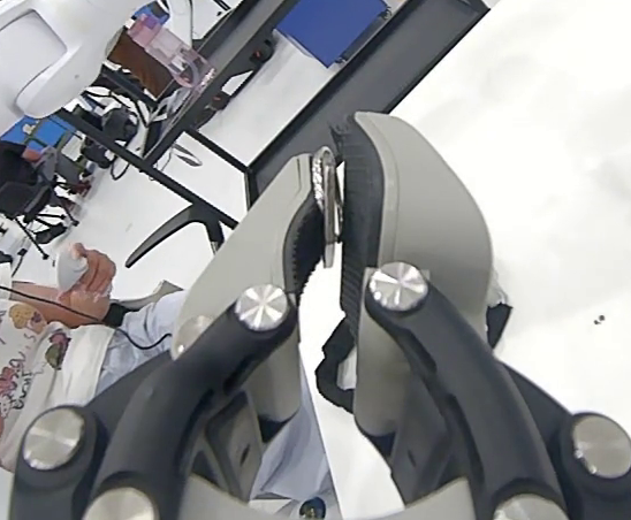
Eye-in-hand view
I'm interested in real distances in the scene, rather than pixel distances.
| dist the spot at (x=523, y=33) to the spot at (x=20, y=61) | 0.591 m |
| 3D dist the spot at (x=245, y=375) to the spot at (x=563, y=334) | 0.430 m |
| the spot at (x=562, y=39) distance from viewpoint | 0.599 m |
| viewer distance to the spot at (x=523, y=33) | 0.658 m |
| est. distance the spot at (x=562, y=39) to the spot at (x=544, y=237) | 0.265 m |
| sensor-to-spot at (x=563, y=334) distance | 0.455 m |
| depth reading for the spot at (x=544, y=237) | 0.509 m |
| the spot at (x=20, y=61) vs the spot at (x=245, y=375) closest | the spot at (x=245, y=375) |
